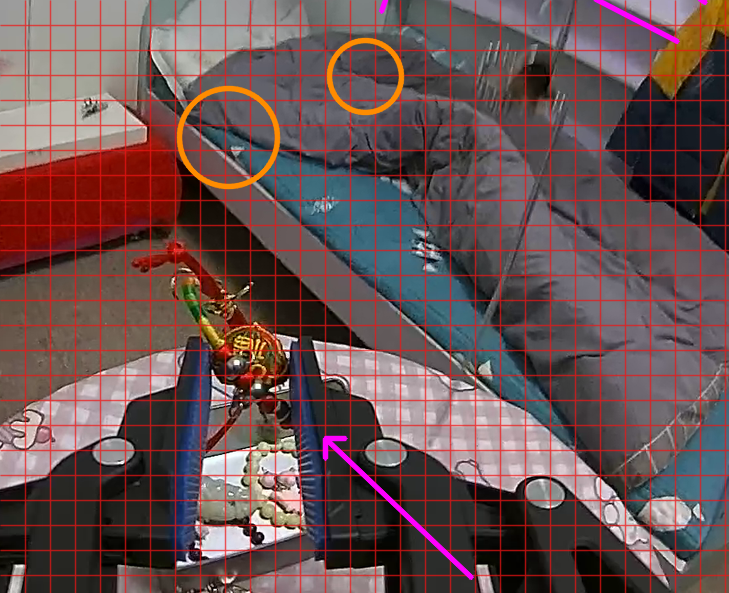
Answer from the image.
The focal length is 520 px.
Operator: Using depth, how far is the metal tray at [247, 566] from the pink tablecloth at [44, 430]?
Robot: 6.8 inches
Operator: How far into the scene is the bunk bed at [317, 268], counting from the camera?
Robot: 44.5 inches
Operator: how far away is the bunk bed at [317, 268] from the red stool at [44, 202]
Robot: 28.6 inches
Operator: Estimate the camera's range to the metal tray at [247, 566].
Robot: 10.3 inches
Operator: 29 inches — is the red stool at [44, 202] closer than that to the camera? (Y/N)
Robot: N
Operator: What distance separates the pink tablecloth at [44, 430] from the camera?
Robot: 12.1 inches
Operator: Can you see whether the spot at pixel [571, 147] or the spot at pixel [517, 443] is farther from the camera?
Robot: the spot at pixel [571, 147]
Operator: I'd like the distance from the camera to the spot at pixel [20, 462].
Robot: 11.1 inches
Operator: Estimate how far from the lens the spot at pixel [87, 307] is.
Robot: 49.9 inches
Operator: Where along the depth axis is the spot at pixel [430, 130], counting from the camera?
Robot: 46.4 inches
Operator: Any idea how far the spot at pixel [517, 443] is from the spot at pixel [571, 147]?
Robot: 45.6 inches
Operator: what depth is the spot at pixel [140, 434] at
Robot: 3.3 inches
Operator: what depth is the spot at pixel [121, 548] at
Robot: 2.6 inches
